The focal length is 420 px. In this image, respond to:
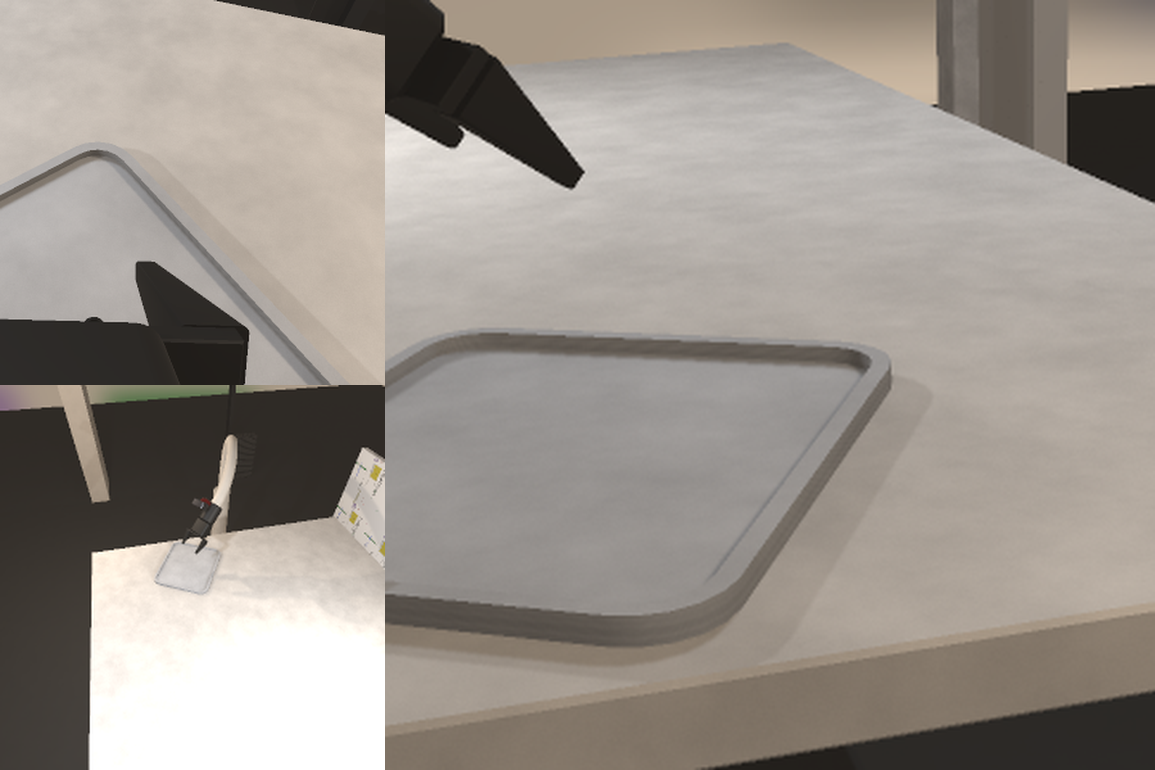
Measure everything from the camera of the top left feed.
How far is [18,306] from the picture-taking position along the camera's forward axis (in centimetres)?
24.0

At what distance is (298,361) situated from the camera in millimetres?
264

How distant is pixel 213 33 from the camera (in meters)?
0.43

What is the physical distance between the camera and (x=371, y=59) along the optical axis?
43.9 cm

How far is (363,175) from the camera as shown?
356mm

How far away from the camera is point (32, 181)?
28.7cm

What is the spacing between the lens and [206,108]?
1.213 ft

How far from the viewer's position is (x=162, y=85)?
0.38m

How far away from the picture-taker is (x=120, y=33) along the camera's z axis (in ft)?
1.35
